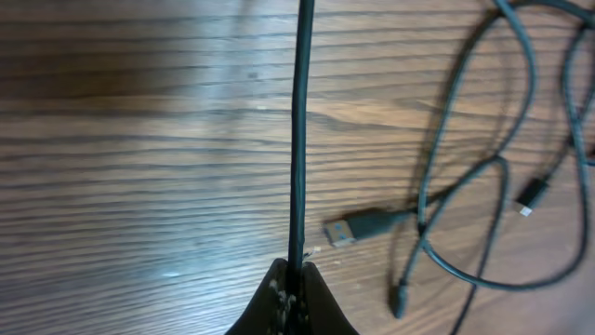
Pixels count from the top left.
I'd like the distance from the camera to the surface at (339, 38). 0.134 metres.
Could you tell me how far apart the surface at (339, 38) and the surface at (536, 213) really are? 0.236 metres.
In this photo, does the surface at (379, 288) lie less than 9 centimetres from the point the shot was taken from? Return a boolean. False
